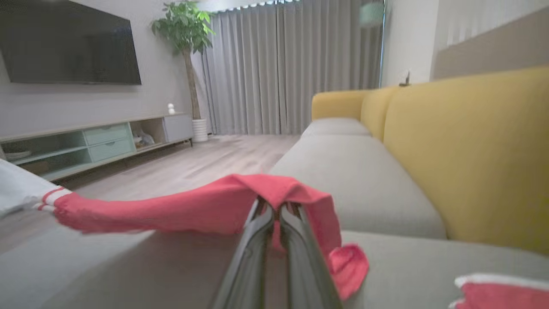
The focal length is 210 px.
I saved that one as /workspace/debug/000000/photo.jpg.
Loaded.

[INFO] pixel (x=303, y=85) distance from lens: 3.43 m
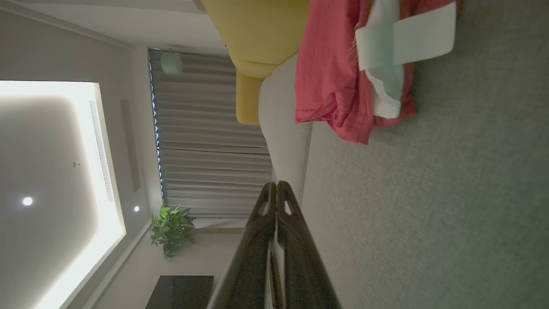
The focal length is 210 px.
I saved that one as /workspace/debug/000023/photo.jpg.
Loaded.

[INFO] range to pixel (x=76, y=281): 2.32 m
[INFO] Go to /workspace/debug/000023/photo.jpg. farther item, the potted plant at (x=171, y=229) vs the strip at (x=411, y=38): the potted plant
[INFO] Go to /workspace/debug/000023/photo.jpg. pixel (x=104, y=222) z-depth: 2.83 m
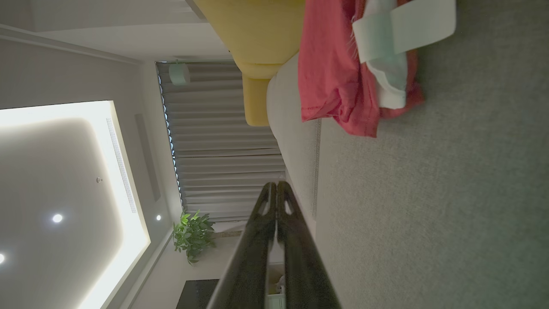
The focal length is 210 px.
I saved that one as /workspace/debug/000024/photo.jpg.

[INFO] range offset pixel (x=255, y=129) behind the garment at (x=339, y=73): 3.53 m
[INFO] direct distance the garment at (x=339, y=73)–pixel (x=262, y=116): 2.75 m
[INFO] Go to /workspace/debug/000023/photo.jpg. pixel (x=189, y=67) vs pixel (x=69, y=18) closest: pixel (x=69, y=18)
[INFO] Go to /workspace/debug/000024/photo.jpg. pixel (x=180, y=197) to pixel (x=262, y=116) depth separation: 1.18 m
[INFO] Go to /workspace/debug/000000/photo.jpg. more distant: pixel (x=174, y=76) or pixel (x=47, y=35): pixel (x=174, y=76)
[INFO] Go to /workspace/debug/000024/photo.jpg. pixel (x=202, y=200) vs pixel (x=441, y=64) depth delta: 3.97 m
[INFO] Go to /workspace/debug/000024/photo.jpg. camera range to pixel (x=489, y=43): 0.10 m
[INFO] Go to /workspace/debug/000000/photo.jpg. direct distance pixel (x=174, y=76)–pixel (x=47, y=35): 1.61 m
